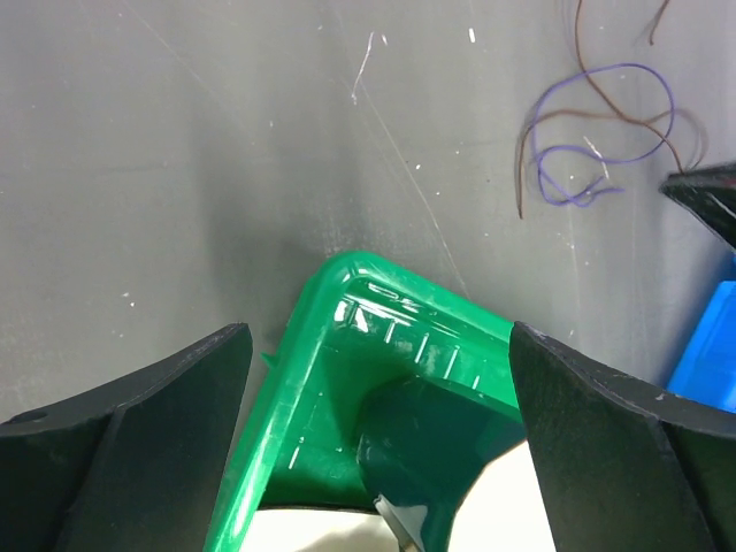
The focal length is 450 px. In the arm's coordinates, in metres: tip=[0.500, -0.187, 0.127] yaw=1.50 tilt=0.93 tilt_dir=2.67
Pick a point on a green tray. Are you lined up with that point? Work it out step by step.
Green tray: pixel (372, 324)
Spot straight below the gripper: (332, 319)
Gap right in the picture: about 0.046 m
Gap up in the picture: about -0.014 m
Picture right, in the arm's axes = (cos(yaw), sin(yaw)) = (cos(1.50), sin(1.50)) = (0.071, 0.997)
Picture up, in the arm's axes = (-sin(yaw), cos(yaw)) = (-0.997, 0.071)
Move = gap right * picture right + gap up * picture up = 0.046 * (0.071, 0.997) + (-0.014) * (-0.997, 0.071) = (0.017, 0.045) m
Goal = tip + move = (0.500, -0.187) + (0.017, 0.045) = (0.517, -0.142) m
Distance to move = sqrt(0.017^2 + 0.045^2) = 0.048 m
Lined up (within 0.02 m)? 0.048 >= 0.02, so no
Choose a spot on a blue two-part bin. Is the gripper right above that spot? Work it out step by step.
Blue two-part bin: pixel (704, 378)
Spot straight below the gripper: (332, 319)
Gap right in the picture: about 0.336 m
Gap up in the picture: about -0.075 m
Picture right, in the arm's axes = (cos(yaw), sin(yaw)) = (cos(1.50), sin(1.50)) = (0.071, 0.997)
Picture up, in the arm's axes = (-sin(yaw), cos(yaw)) = (-0.997, 0.071)
Move = gap right * picture right + gap up * picture up = 0.336 * (0.071, 0.997) + (-0.075) * (-0.997, 0.071) = (0.099, 0.330) m
Goal = tip + move = (0.500, -0.187) + (0.099, 0.330) = (0.599, 0.143) m
Distance to move = sqrt(0.099^2 + 0.330^2) = 0.345 m
Lined up (within 0.02 m)? 0.345 >= 0.02, so no
